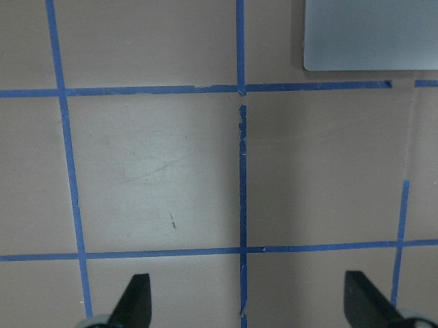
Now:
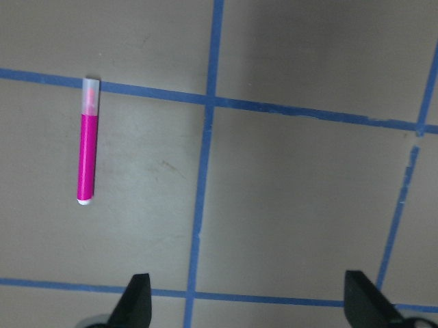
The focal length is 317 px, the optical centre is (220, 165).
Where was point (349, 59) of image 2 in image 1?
[164, 42]
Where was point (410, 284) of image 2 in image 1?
[276, 227]
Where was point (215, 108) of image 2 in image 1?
[67, 97]
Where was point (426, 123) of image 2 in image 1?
[245, 83]
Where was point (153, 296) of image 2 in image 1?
[56, 262]
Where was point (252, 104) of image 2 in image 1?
[96, 89]
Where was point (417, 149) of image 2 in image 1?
[244, 106]
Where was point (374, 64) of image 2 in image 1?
[186, 42]
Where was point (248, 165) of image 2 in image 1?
[106, 140]
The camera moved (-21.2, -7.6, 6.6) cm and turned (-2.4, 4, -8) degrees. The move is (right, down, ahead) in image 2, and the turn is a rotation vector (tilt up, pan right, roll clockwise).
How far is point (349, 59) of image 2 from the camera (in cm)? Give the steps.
Same point in image 1: (164, 42)
Lens distortion: small
With the camera's turn undone = (164, 42) rotated by (2.4, -4, 8) degrees = (159, 16)
Shift in x = 159 - 349 = -190 px
Pixels from centre = 159 - 220 = -61 px
Depth = (focal length * move right - pixels from centre * move ahead) / shift = (317 * (-21.2) - (-61) * 6.6) / (-190) = (-6720.4 - (-402.6)) / (-190) = -6317.8 / (-190) = 33.3 cm
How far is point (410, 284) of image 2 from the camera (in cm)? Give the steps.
Same point in image 1: (276, 227)
Lens distortion: small
With the camera's turn undone = (276, 227) rotated by (2.4, -4, 8) degrees = (245, 218)
Shift in x = 245 - 410 = -165 px
Pixels from centre = 245 - 220 = 25 px
Depth = (focal length * move right - pixels from centre * move ahead) / shift = (317 * (-21.2) - 25 * 6.6) / (-165) = (-6720.4 - 165) / (-165) = -6885.4 / (-165) = 41.7 cm
